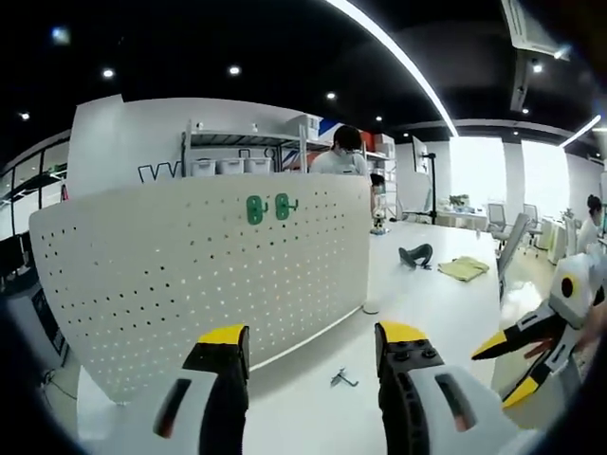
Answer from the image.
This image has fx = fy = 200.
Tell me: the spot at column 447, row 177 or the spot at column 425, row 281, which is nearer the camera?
spot at column 425, row 281
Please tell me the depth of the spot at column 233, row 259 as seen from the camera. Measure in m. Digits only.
0.29
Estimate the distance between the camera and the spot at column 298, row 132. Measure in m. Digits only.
2.75
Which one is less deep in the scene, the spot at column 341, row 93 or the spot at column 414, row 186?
spot at column 341, row 93
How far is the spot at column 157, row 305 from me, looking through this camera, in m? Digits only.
0.21
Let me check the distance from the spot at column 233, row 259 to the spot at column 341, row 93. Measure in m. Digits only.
3.62
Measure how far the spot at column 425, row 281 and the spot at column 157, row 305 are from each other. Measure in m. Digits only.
0.81
